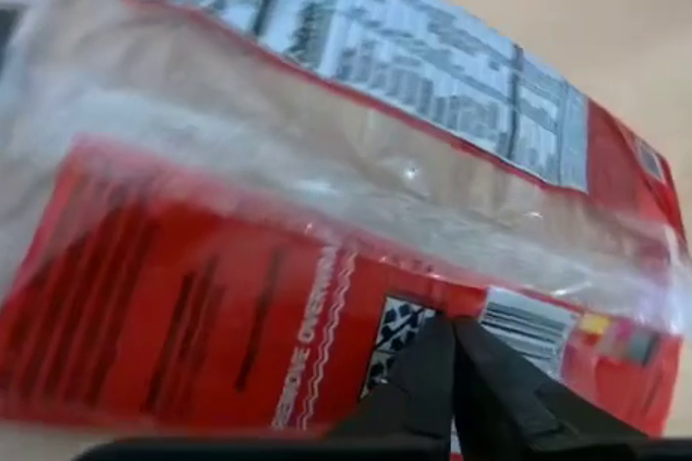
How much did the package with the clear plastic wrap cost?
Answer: Can't tell from the photo
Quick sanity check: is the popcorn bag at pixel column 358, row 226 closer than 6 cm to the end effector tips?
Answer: Yes.
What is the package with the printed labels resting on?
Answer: The package is resting on a plain tan or beige surface.
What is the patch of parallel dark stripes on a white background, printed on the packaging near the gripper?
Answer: A barcode
